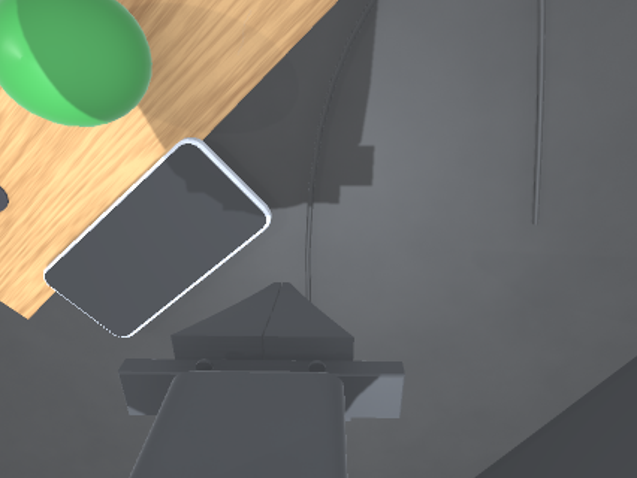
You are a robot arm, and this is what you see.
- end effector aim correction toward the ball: Left by 8.2 centimetres, then up by 9.8 centimetres
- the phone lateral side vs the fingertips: Left
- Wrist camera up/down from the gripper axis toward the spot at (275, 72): Up
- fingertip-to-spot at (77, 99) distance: 11.8 centimetres
